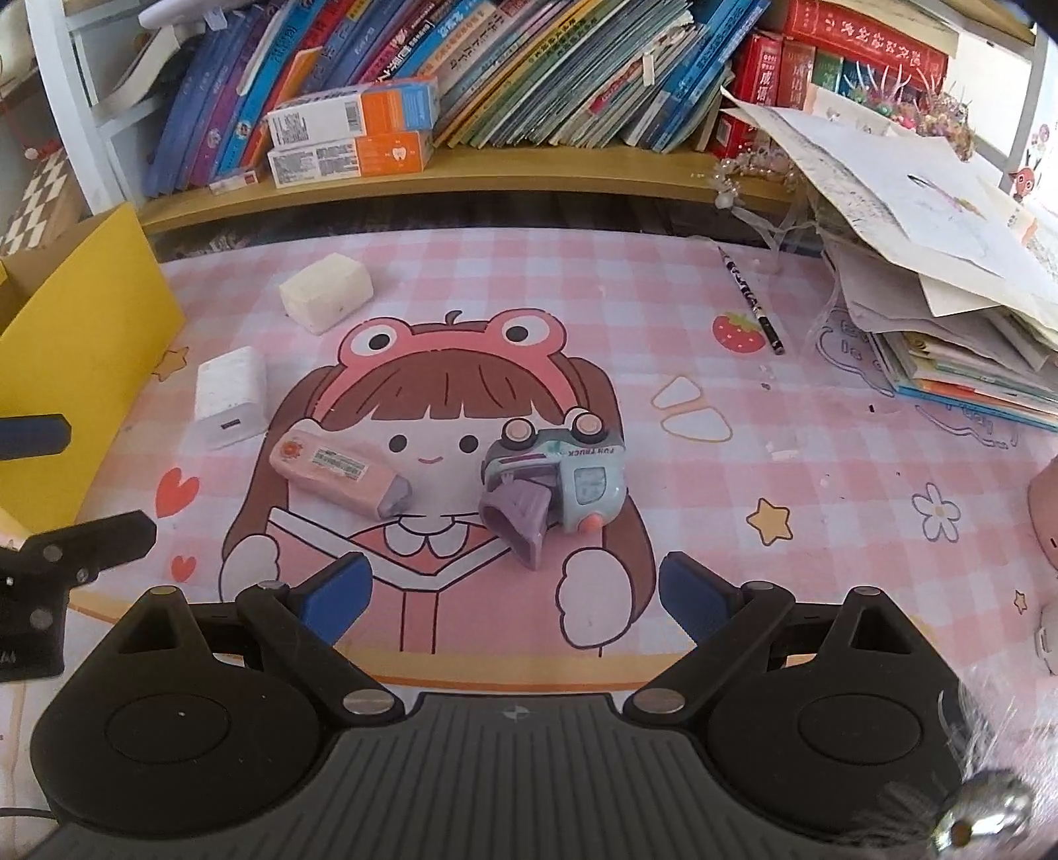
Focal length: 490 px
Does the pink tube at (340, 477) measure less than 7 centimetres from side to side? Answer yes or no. Yes
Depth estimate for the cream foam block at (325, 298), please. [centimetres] 29.5
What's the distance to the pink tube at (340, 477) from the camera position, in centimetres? 22.0
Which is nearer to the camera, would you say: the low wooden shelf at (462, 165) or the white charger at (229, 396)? white charger
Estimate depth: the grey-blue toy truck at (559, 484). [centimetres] 19.2
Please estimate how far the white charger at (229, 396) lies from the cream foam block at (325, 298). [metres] 0.093
